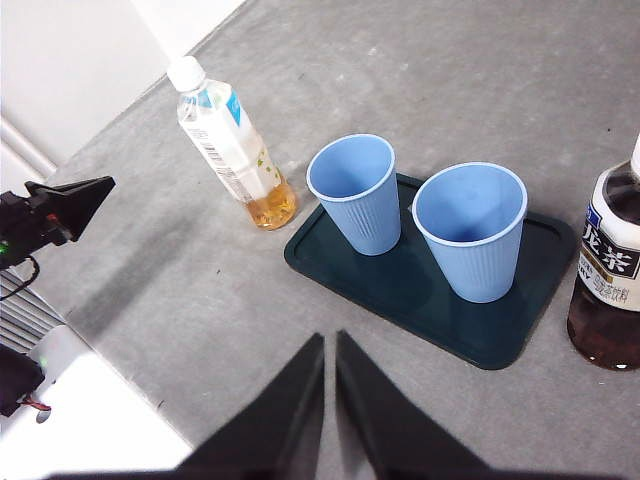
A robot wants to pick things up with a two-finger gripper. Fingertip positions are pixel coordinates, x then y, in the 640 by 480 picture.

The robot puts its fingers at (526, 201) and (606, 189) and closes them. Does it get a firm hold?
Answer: No

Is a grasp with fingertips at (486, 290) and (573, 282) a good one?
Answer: No

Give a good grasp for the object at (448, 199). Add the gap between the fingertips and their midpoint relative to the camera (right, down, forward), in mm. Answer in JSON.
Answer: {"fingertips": [[415, 244], [533, 220]], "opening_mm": 90, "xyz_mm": [114, -5, 358]}

